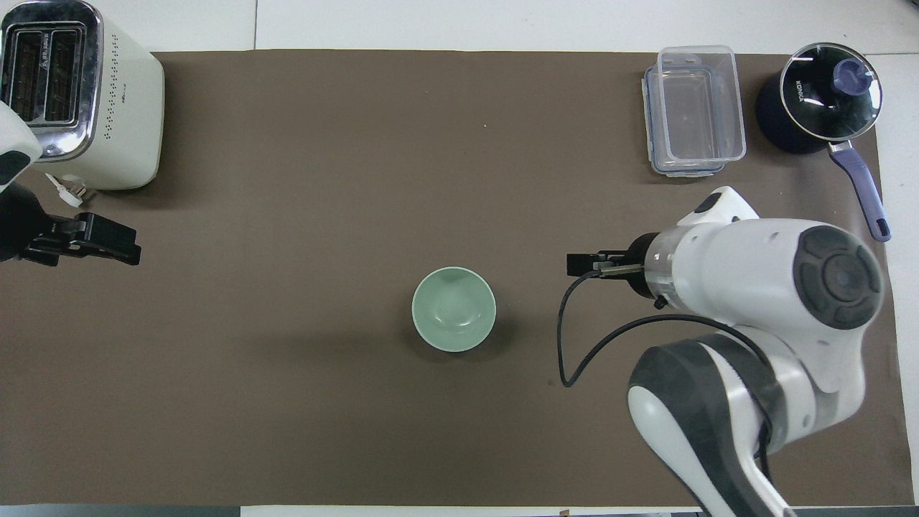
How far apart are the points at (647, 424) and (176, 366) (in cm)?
78.0
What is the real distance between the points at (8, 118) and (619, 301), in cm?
79.9
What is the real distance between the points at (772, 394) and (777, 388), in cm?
0.6
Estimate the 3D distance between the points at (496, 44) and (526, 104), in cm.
12.6
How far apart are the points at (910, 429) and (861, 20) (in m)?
0.733
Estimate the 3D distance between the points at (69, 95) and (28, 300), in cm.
37.2
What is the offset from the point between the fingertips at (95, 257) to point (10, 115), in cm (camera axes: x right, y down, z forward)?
5.8, -10.7, -16.5
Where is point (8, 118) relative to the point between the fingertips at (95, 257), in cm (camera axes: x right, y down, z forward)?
6.1, -10.3, -16.9
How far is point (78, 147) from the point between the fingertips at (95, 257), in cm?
27.6
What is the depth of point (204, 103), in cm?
88.8
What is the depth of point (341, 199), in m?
0.877
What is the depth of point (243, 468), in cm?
81.3
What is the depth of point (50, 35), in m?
0.729
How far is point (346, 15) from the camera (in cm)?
91.5
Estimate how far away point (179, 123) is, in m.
0.886
